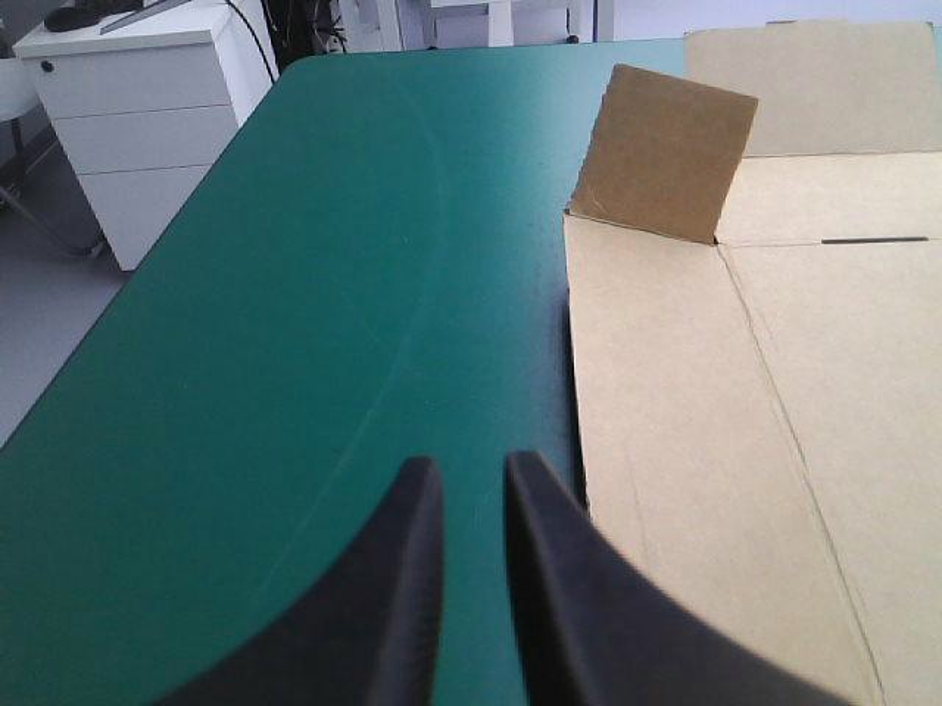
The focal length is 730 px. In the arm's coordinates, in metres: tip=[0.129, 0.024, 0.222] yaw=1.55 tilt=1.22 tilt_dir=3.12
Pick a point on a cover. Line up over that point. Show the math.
Cover: pixel (667, 155)
Spot straight below the gripper: below the image
Gap right in the image: about 0.117 m
Gap up in the image: about 0.305 m
Image right, in the arm's axes = (cos(yaw), sin(yaw)) = (cos(1.55), sin(1.55)) = (0.021, 1.000)
Image up, in the arm's axes = (-sin(yaw), cos(yaw)) = (-1.000, 0.021)
Move = gap right * image right + gap up * image up = 0.117 * (0.021, 1.000) + 0.305 * (-1.000, 0.021) = (-0.303, 0.123) m
New position = tip + move = (0.129, 0.024) + (-0.303, 0.123) = (-0.174, 0.147) m
Length of the move = sqrt((-0.303)^2 + 0.123^2) = 0.327 m
Already lined up (within 0.02 m)? 0.327 >= 0.02, so no
